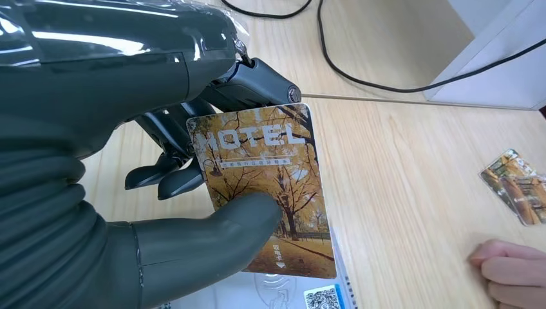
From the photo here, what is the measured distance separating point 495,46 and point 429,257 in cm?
22.7

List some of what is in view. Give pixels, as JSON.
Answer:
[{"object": "card", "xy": [262, 177]}]

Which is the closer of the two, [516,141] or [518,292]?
[518,292]

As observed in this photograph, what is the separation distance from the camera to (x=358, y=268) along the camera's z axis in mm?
213

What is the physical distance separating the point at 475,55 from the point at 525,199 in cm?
16.9

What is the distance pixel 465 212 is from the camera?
10.91 inches

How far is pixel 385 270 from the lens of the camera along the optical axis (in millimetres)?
219

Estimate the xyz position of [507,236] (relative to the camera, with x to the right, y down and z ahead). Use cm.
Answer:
(23.5, 8.0, 27.6)

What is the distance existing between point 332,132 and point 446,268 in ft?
0.51

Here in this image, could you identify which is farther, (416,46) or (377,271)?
(416,46)

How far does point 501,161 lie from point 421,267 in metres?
0.20

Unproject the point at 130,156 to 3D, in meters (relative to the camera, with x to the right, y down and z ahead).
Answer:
(-0.110, -0.001, 0.213)

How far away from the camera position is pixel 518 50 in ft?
0.95

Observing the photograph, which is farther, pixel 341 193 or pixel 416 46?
pixel 416 46

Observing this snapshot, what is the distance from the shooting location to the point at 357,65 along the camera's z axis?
35.2 cm

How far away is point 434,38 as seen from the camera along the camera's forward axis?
0.45 meters

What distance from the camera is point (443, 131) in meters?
0.33

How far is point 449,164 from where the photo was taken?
1.001ft
